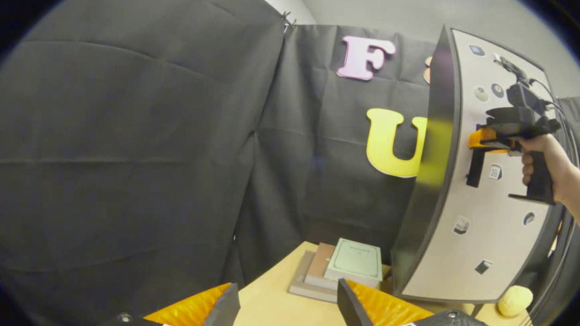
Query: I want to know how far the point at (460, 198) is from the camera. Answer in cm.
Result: 34.6 cm
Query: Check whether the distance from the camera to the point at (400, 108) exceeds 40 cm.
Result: yep
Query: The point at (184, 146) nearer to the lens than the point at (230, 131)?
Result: yep
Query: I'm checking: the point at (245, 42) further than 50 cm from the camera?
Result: yep
